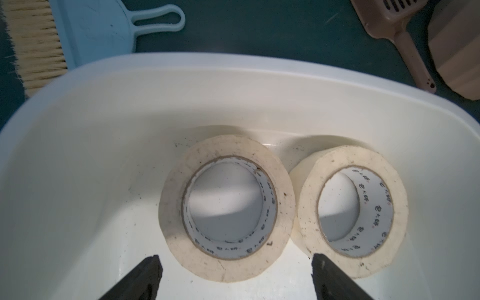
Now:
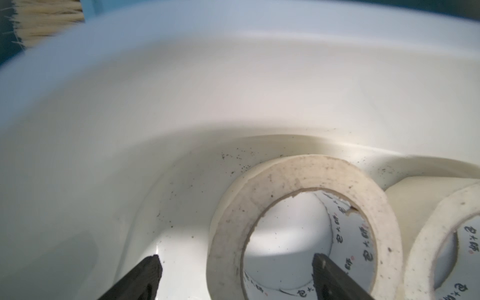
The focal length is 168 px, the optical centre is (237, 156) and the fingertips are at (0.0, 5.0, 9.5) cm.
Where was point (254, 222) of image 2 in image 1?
[189, 179]
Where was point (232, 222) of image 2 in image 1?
[174, 180]
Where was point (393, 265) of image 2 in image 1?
[289, 205]
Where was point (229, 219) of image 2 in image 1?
[172, 178]
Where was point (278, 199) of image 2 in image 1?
[205, 164]
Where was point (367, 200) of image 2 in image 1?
[266, 162]
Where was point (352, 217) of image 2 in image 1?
[261, 176]
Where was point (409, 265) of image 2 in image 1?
[300, 204]
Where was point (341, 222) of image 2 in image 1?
[263, 185]
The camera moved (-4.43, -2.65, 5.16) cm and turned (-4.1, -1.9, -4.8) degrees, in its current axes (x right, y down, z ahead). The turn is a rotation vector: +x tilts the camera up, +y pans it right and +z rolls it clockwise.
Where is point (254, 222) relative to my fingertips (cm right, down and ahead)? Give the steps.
Same point in image 1: (189, 179)
Lens distortion: small
Corrected for the turn = (189, 179) rotated by (4.1, 1.9, 4.8) degrees = (194, 163)
Parallax in x = 194 − 254 = -60 px
Pixels from centre = 194 − 237 = -43 px
Depth = (focal length × move right − pixels from centre × move ahead) ÷ parallax = (168 × (-4.43) − (-43) × 5.16) ÷ (-60) = (-744.24 − (-221.88)) ÷ (-60) = -522.36 ÷ (-60) = 8.7 cm
Right of the camera ≈ 0.9 cm
Down from the camera ≈ 3.2 cm
Offset = (right, down, depth) − fingertips = (0.9, 3.2, 8.7) − (0.0, 5.0, 9.5) = (0.9, -1.8, -0.8) cm
Would closing now pinch that exact spot? no
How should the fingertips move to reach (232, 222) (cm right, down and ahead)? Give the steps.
Same point in image 1: (174, 180)
Lens distortion: small
Corrected for the turn = (174, 180) rotated by (4.1, 1.9, 4.8) degrees = (179, 163)
Parallax in y = 163 − 222 = -59 px
Pixels from centre = 163 − 156 = 7 px
Depth = (focal length × move down − pixels from centre × move ahead) ÷ parallax = (168 × (-2.65) − 7 × 5.16) ÷ (-59) = (-445.2 − 36.12) ÷ (-59) = -481.32 ÷ (-59) = 8.2 cm
Right of the camera ≈ -0.2 cm
Down from the camera ≈ 3.0 cm
Offset = (right, down, depth) − fingertips = (-0.2, 3.0, 8.2) − (0.0, 5.0, 9.5) = (-0.2, -2.0, -1.3) cm
Would closing now pinch that exact spot? no
